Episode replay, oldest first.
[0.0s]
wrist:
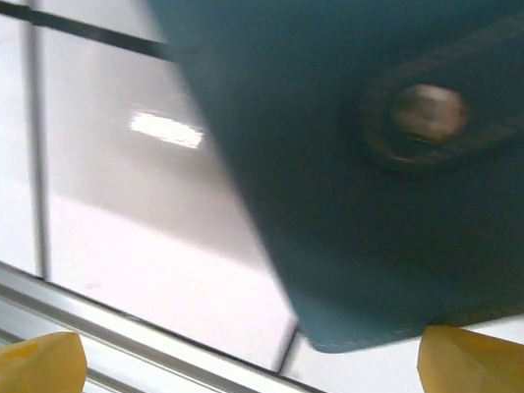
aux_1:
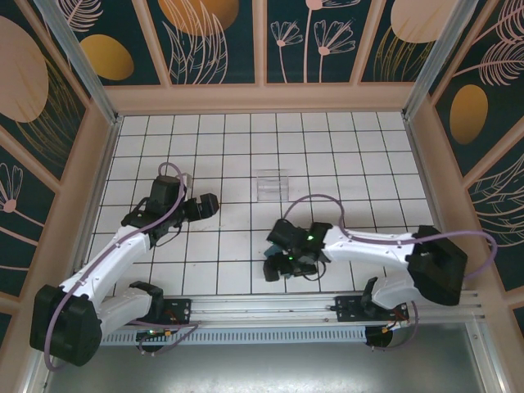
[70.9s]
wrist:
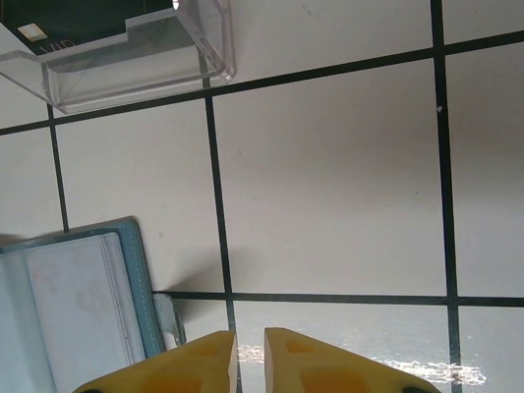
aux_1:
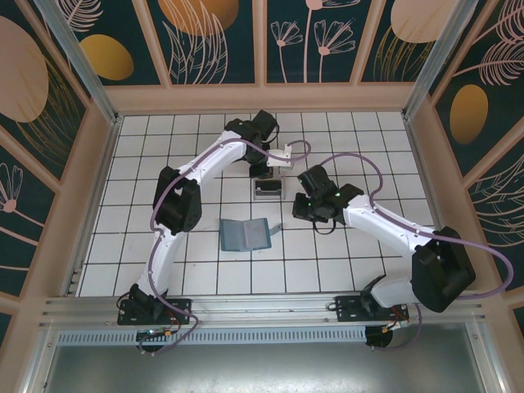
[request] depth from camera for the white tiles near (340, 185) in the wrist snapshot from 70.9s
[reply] approx. 16.9 cm
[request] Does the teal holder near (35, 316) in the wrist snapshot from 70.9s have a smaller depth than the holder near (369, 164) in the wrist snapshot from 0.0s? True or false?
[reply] false
